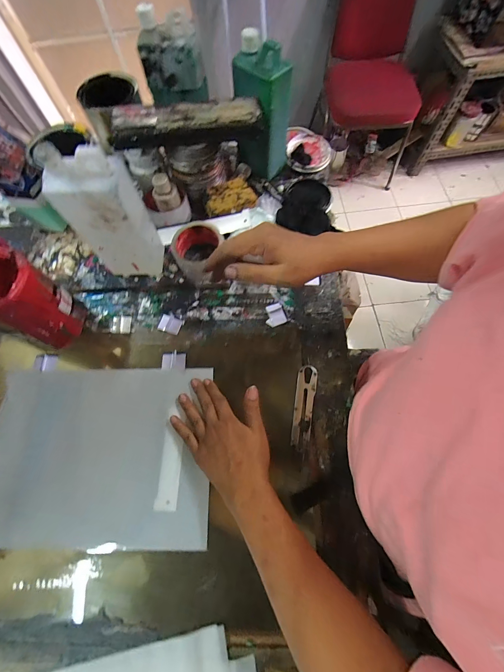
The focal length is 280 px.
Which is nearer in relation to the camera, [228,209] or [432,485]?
[432,485]

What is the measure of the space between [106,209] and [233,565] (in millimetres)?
519

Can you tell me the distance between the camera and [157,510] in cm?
40.5

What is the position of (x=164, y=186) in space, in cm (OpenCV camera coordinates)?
(-15.6, -26.5, 49.8)

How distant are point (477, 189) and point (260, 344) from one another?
1949mm

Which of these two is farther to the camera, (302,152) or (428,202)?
(428,202)

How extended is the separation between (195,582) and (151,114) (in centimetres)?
70.3

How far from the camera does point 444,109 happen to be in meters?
1.469

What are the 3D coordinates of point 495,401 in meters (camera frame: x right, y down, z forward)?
(0.178, 0.048, 0.208)

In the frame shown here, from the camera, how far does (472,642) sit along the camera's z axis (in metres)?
0.187

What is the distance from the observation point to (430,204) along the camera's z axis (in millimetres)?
1646

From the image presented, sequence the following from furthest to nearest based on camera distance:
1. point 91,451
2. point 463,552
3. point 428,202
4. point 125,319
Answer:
point 428,202 → point 125,319 → point 91,451 → point 463,552

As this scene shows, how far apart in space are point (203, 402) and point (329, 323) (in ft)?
0.830

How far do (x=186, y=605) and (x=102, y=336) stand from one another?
1.383ft

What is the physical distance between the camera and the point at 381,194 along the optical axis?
1.693m

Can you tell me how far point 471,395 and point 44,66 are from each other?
7.815 ft

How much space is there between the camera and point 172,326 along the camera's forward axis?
1.652 feet

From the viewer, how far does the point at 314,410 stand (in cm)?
44.3

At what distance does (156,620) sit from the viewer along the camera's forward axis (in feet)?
1.186

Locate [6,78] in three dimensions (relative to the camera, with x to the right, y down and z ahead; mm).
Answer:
(-1244, -1303, 1416)

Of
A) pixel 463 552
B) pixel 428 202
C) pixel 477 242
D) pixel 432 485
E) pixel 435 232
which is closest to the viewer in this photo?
pixel 463 552

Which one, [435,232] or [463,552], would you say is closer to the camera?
[463,552]

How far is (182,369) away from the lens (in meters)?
0.474
